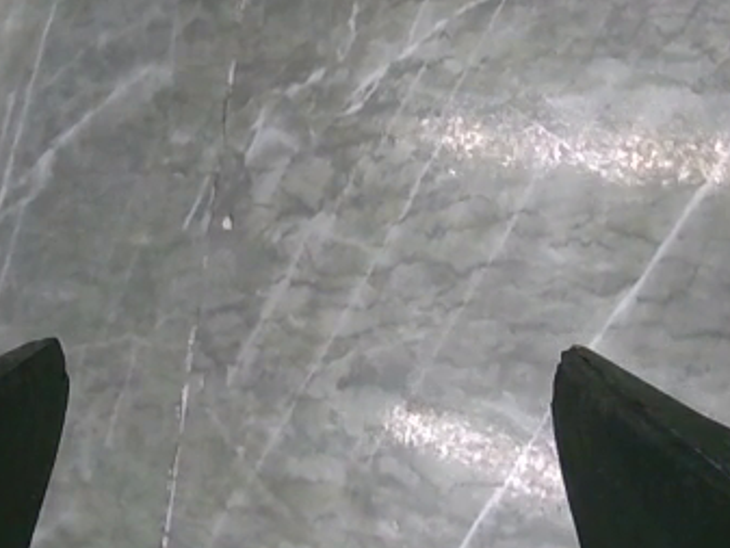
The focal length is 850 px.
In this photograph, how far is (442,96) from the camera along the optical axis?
10.47 inches

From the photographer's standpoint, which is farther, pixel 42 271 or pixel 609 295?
pixel 42 271

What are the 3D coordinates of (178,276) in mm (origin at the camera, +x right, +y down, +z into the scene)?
(-74, 1, 335)

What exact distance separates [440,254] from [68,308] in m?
0.193

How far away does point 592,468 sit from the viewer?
0.128 metres

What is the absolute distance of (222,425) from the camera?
321mm

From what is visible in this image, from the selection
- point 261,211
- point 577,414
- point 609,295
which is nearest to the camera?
point 577,414

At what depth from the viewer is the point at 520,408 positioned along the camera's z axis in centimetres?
25.1

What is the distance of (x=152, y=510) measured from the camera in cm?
34.4

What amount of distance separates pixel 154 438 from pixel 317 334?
9.6cm

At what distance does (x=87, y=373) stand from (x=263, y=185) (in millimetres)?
128

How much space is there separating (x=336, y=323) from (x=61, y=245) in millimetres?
159

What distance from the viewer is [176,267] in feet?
1.101

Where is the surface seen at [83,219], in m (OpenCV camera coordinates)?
(-0.124, -0.024, 0.371)

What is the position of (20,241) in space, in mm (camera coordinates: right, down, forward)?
(-164, -15, 398)

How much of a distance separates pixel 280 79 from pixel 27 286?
17.5cm

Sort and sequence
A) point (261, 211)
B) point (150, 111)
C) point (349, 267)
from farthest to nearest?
point (150, 111), point (261, 211), point (349, 267)

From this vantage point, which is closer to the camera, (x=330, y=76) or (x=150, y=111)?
(x=330, y=76)

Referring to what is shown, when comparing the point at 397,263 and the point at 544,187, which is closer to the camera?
the point at 544,187

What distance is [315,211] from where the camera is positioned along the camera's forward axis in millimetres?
295

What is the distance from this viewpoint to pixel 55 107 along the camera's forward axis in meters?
0.383

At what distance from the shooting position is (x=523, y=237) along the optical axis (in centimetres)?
25.0

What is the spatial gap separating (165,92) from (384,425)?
16.2 centimetres
